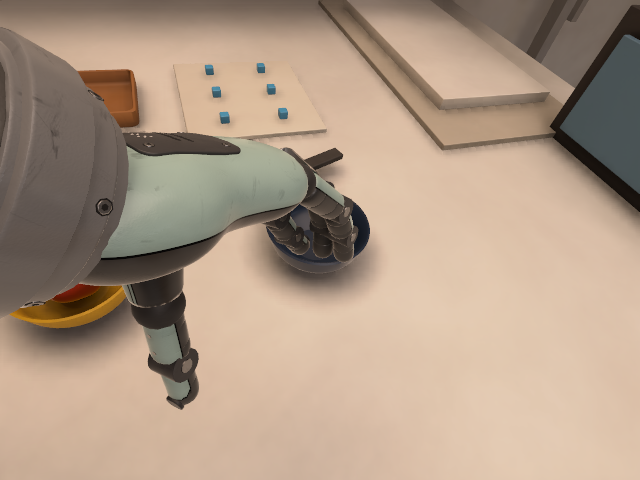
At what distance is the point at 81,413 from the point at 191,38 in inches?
29.20

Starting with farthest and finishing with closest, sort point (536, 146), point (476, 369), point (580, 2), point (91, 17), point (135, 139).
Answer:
1. point (580, 2)
2. point (91, 17)
3. point (536, 146)
4. point (476, 369)
5. point (135, 139)

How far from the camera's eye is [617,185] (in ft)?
2.033

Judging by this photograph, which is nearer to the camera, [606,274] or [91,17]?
[606,274]

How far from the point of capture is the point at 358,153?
60.3cm

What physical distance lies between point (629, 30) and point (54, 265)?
78.3 centimetres

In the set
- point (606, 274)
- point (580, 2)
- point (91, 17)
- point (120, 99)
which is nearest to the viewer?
point (606, 274)

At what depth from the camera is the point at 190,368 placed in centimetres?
18.4

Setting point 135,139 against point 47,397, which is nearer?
point 135,139

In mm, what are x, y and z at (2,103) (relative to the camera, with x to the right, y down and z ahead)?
(-57, -25, 68)

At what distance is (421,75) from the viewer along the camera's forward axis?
2.411 feet

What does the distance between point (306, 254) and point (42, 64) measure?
378 millimetres

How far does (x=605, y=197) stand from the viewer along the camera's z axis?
61.1cm

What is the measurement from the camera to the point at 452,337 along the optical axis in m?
0.408

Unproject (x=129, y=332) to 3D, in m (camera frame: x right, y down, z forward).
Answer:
(-0.185, 0.090, 0.366)

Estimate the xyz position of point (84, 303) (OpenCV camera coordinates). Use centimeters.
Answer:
(-23.3, 6.3, 37.2)

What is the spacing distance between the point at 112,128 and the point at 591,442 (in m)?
0.459

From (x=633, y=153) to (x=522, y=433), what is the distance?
480mm

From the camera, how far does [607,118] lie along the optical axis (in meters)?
0.600

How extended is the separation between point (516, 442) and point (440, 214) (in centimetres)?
29.1

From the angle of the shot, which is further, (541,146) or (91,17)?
(91,17)

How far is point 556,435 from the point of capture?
0.355 meters

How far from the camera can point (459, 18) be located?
1087mm
